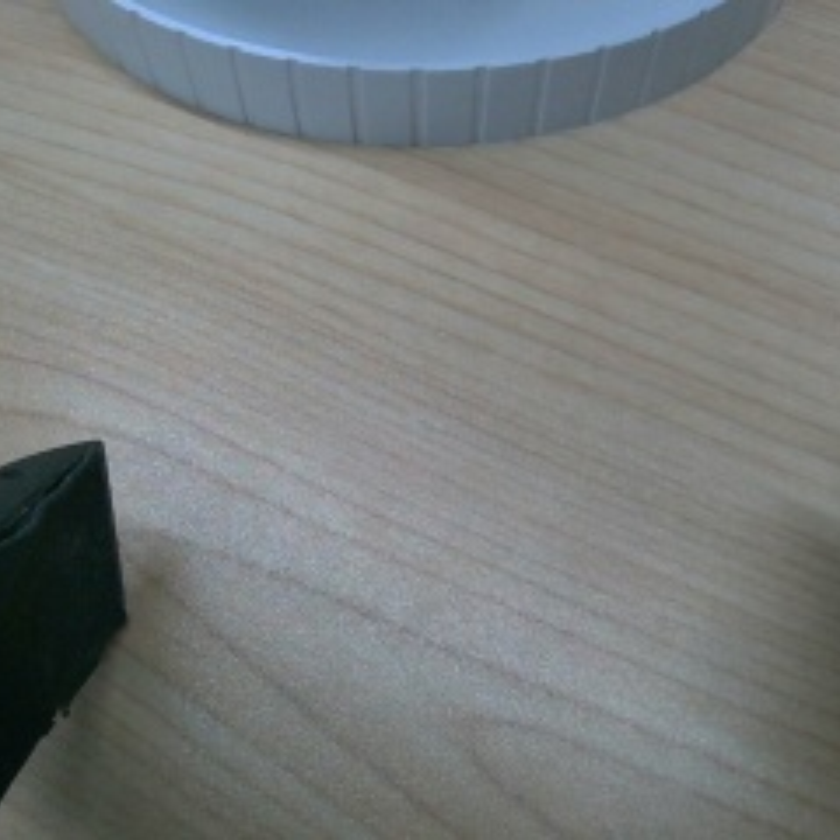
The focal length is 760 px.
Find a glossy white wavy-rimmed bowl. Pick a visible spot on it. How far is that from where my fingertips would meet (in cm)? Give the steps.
Where the fingertips would meet: at (478, 463), depth ≈ 11.2 cm
Glossy white wavy-rimmed bowl: at (344, 71), depth ≈ 11.9 cm
Ahead = object depth - fingertip depth = 11.9 - 11.2 = 0.7 cm
Right of the fingertips ≈ -2.0 cm
Down from the fingertips ≈ -6.1 cm
Total distance = sqrt(ahead^2 + right^2 + down^2) = sqrt(0.7^2 + (-2.0)^2 + (-6.1)^2) = 6.5 cm
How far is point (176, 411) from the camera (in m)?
0.108
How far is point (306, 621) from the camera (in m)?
0.095
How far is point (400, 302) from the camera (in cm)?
11.6
